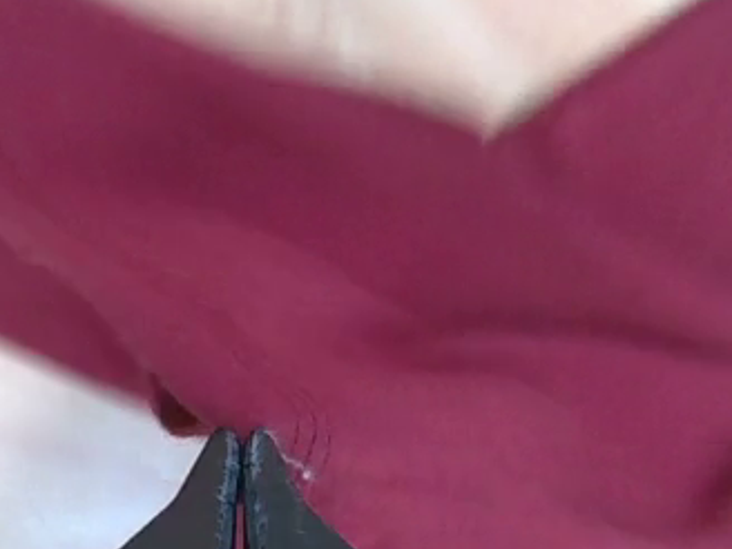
Along the camera's viewing axis, the point at column 333, row 324 is 341 mm out.
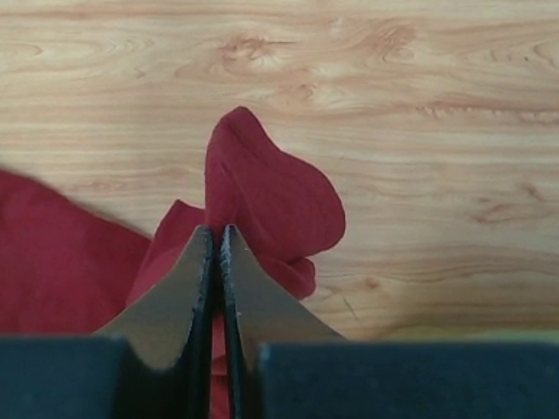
Along the camera's viewing axis, the point at column 65, row 236 is 422 mm out.
